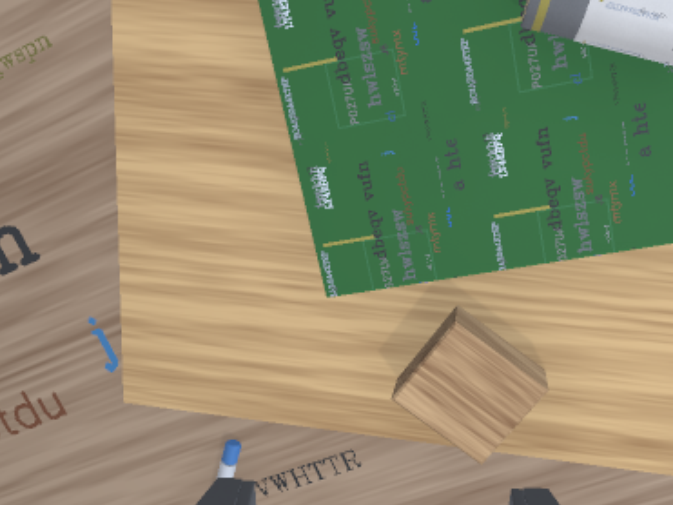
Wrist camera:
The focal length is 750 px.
The block at pixel (x=470, y=386) closer than 9 in to the lens?
No
If you measured from the camera, would pixel (x=458, y=106) or pixel (x=2, y=39) be closer?
Pixel (x=458, y=106)
Give me the range from the camera to the book at pixel (x=550, y=122).
11.0 in
Does the camera see pixel (x=668, y=164) at a greater distance than pixel (x=31, y=195)?
No
Tell me the distance from the camera to pixel (x=405, y=473).
14.1 in
What's the depth to pixel (x=309, y=326)?
13.7 in
